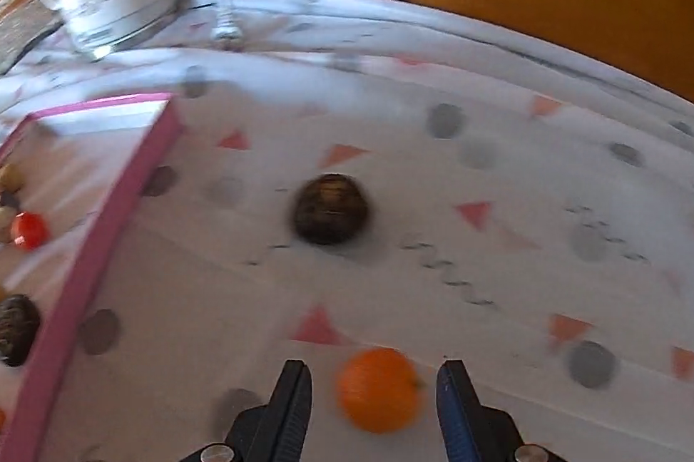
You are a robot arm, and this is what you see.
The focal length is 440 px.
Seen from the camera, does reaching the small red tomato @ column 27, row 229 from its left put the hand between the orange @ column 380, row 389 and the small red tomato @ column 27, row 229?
no
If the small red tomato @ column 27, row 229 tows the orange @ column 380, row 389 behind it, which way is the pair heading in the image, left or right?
left
